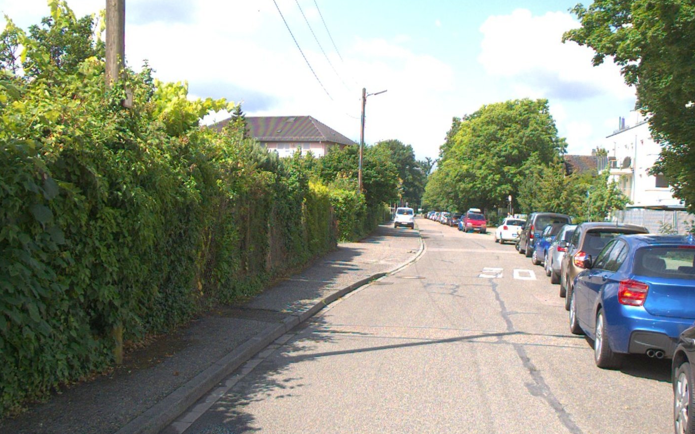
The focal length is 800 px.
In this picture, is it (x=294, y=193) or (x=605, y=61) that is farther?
(x=605, y=61)

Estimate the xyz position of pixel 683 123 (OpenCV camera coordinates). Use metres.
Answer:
(11.53, -3.07, 28.04)

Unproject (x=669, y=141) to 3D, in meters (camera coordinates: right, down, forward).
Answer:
(11.48, -2.57, 29.07)

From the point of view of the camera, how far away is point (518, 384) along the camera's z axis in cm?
761

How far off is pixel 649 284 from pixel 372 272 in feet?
40.3

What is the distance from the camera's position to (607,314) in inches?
350

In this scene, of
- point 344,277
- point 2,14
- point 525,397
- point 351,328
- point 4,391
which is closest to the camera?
point 4,391

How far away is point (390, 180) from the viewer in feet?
159

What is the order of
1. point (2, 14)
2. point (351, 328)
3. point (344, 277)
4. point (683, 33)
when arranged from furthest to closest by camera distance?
1. point (683, 33)
2. point (344, 277)
3. point (351, 328)
4. point (2, 14)

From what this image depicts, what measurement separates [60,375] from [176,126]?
3.59 m

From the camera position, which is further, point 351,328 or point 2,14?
point 351,328

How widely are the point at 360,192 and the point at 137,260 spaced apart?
37.0 metres

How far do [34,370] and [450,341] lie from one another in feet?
19.1

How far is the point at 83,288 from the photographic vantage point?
250 inches

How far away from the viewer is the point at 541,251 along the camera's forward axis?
26.6m

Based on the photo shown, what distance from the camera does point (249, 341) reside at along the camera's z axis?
8909 millimetres

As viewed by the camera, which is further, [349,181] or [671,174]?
[349,181]

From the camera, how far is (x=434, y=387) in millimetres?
7316

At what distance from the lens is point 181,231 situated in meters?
9.11

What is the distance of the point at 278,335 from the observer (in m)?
9.80

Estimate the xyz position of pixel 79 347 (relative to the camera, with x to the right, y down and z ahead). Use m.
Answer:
(-2.17, 1.01, 6.41)

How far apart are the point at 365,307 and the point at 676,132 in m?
19.6

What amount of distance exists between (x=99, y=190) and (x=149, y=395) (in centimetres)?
161
